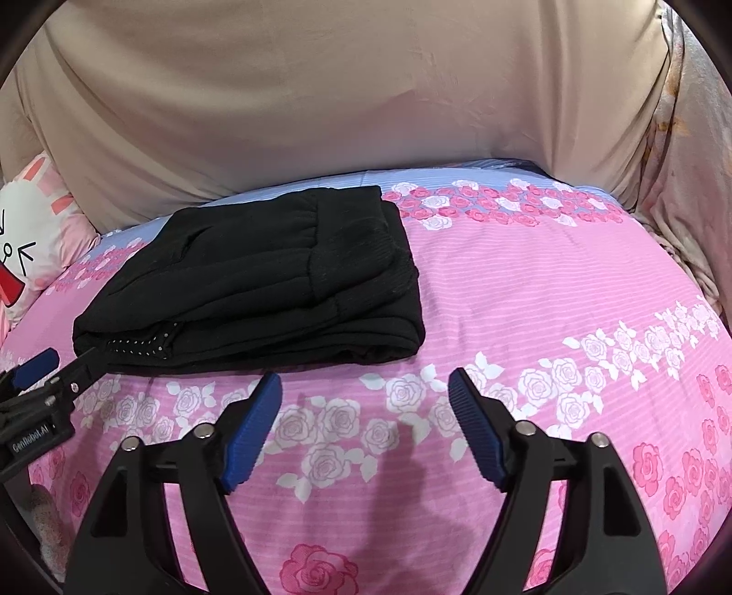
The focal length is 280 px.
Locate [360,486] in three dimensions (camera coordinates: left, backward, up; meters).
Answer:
(0.002, -0.118, -0.093)

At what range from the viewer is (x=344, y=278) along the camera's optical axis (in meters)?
0.149

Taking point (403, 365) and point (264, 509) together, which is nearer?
point (264, 509)

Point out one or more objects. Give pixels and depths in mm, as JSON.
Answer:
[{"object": "beige cover", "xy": [320, 92], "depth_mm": 297}]

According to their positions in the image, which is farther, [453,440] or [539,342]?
[539,342]

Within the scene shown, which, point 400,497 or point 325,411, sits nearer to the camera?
point 400,497

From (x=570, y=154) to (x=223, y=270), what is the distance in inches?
21.13

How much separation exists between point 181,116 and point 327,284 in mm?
396

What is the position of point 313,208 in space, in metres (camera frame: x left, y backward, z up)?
(0.041, -0.220, 0.073)

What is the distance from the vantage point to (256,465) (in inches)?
5.00

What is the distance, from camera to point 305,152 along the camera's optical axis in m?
0.383

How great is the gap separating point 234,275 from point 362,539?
15.5 cm

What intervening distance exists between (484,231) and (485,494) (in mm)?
263

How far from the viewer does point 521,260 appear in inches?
9.63

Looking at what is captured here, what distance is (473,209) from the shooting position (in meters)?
0.325

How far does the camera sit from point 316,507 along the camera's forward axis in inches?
4.32

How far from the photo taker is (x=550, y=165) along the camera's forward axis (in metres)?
0.378

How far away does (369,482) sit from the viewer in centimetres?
11.9
